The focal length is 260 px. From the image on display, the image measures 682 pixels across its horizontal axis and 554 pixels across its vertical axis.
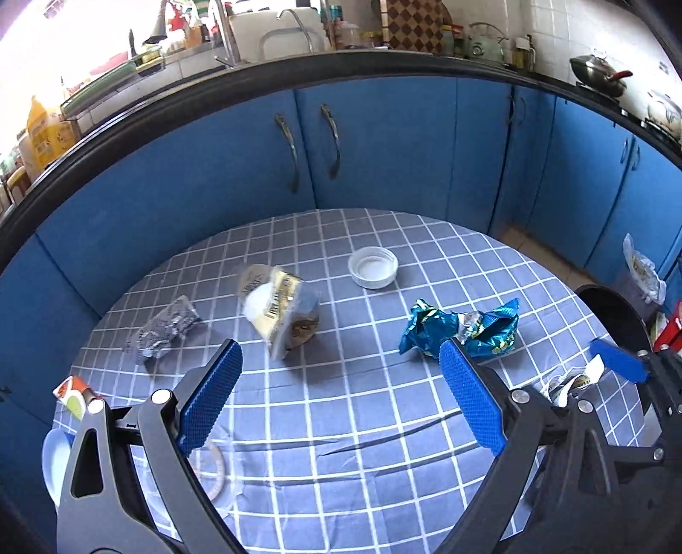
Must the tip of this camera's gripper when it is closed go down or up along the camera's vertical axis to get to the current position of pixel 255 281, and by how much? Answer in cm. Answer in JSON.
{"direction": "up", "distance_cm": 3.0}

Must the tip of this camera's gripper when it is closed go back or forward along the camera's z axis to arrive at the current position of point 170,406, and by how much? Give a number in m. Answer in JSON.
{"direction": "back", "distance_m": 0.069}

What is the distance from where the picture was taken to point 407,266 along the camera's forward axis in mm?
224

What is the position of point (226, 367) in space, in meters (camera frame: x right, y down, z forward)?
(-0.045, 0.037, 0.094)

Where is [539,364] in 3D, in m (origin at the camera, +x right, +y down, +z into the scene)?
(0.144, 0.065, 0.143)

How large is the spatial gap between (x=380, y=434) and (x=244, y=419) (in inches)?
3.45

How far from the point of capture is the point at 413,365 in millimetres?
163

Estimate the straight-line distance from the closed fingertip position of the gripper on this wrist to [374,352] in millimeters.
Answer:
51

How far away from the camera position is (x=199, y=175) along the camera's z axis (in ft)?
0.842

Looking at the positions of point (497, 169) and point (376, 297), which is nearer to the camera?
point (376, 297)

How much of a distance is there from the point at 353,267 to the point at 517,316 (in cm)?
13.4

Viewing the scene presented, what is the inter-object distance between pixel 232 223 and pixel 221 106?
0.493 feet

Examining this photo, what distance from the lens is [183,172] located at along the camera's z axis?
24.2 centimetres

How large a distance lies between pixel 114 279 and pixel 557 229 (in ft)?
4.891

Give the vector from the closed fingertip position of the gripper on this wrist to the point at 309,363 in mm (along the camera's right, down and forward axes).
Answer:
(-21, 25, 41)

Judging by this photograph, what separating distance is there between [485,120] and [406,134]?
0.330 metres

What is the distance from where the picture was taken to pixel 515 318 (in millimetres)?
144

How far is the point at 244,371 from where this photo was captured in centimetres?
17.1

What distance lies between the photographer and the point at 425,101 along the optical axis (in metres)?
0.387

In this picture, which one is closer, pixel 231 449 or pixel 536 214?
pixel 231 449

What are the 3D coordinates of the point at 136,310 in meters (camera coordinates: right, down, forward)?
(-0.222, 0.038, 0.222)

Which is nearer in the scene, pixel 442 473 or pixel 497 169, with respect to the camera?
pixel 442 473

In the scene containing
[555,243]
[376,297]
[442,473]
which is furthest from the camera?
[555,243]

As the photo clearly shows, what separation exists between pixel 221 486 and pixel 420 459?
0.123 metres

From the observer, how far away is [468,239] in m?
0.239

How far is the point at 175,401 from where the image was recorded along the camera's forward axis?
0.064 meters

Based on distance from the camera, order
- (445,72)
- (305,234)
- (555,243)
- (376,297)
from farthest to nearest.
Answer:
(555,243) → (445,72) → (305,234) → (376,297)
